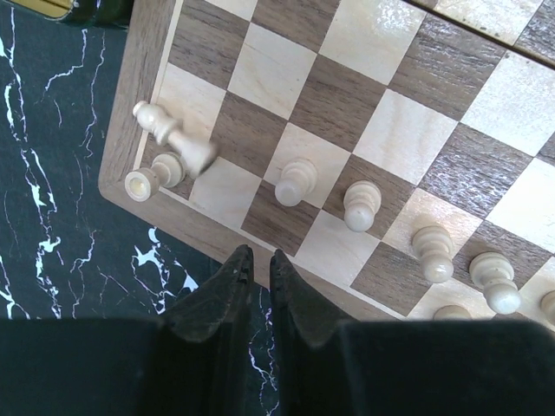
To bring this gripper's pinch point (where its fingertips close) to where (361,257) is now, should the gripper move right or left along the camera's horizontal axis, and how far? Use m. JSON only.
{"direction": "right", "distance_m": 0.046}

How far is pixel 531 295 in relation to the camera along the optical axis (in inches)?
6.40

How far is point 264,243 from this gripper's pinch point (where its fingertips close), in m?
0.039

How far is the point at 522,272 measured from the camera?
160 millimetres

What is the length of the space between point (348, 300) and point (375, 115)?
0.090m

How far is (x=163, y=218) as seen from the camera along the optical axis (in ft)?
0.655

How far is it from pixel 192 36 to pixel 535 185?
0.497 ft

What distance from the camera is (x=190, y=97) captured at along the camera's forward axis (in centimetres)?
17.0

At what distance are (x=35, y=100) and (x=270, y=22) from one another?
0.163m

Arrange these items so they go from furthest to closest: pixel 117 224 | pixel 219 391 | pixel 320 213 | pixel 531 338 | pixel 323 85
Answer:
1. pixel 117 224
2. pixel 320 213
3. pixel 323 85
4. pixel 219 391
5. pixel 531 338

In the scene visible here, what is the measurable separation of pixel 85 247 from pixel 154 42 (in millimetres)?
158

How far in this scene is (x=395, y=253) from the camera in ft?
0.565

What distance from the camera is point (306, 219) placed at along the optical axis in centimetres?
17.7

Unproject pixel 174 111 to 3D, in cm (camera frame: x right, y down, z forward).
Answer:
(-4.8, -4.5, 17.5)

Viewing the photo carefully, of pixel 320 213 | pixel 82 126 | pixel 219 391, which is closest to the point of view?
pixel 219 391

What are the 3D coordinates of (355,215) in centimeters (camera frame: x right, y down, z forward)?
(2.9, 0.3, 14.2)

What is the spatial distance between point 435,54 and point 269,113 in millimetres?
68

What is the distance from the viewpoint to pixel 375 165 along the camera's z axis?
0.160 meters

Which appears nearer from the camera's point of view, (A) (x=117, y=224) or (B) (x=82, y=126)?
(B) (x=82, y=126)

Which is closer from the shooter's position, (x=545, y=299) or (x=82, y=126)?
(x=545, y=299)

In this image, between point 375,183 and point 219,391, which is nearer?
point 219,391

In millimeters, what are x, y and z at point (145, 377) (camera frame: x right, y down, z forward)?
(-12, 16, 35)

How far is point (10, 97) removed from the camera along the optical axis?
0.227 meters

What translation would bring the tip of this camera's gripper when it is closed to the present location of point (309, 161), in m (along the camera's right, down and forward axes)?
(0.021, -0.039, 0.017)

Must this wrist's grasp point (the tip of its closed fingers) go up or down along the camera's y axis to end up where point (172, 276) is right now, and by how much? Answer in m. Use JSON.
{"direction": "down", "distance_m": 0.026}

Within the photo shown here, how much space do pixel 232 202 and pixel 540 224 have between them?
0.132m

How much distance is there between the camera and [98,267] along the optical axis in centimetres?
26.0
